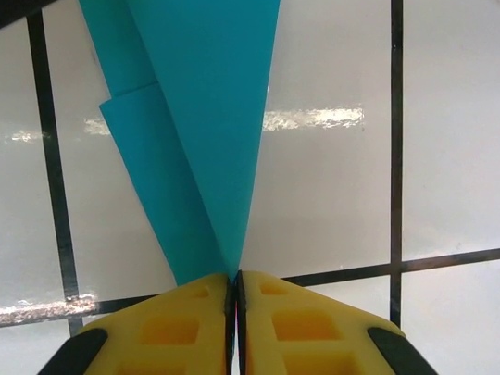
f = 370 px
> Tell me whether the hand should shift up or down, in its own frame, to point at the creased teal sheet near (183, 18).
In gripper coordinates, pointing straight at the creased teal sheet near (183, 18) requires the gripper to move up.
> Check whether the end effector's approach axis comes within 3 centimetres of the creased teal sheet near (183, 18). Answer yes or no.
No.
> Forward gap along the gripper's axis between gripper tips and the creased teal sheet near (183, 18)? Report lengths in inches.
Only counting the approach direction, the creased teal sheet near (183, 18) is forward of the fingertip plane by 0.8 inches.
